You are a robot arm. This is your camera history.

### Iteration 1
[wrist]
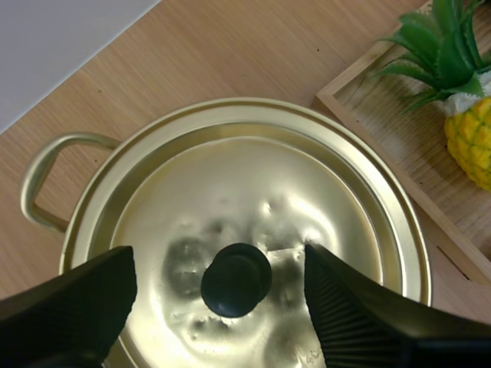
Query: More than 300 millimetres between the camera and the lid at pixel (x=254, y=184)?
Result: Nope
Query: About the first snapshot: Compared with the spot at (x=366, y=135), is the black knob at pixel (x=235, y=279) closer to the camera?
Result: Yep

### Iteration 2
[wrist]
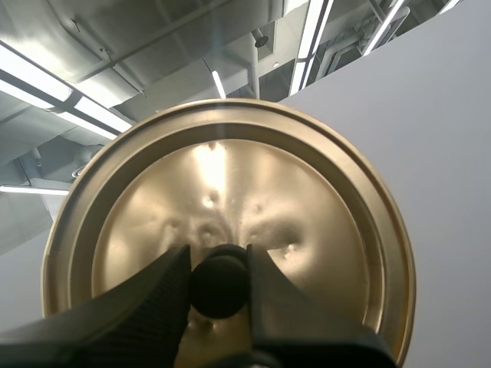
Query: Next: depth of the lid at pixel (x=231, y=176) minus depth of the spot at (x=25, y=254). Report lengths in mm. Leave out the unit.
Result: -252
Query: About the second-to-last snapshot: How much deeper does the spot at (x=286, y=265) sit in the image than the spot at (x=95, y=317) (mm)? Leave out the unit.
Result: 50
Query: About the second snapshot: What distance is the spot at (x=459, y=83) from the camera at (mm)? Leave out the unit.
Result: 381

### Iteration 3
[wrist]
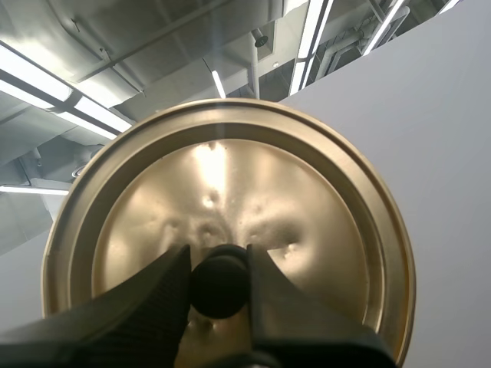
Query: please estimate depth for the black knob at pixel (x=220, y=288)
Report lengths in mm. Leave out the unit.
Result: 118
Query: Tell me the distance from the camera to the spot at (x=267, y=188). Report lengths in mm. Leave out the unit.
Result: 147
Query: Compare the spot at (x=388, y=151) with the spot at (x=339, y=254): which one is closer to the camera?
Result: spot at (x=339, y=254)
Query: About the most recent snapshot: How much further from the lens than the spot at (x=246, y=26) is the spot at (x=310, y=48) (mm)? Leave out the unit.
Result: 434
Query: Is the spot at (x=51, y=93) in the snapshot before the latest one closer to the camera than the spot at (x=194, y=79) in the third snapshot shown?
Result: Yep
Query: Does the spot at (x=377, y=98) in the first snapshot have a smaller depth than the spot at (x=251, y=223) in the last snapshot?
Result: Nope
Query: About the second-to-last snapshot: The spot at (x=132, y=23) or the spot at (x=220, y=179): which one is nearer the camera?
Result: spot at (x=220, y=179)
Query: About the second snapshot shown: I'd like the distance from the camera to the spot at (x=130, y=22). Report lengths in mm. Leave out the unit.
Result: 1686
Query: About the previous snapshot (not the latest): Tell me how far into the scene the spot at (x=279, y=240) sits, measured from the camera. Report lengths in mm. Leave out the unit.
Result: 144
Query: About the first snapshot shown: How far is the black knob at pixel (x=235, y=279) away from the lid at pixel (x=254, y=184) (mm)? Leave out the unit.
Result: 50
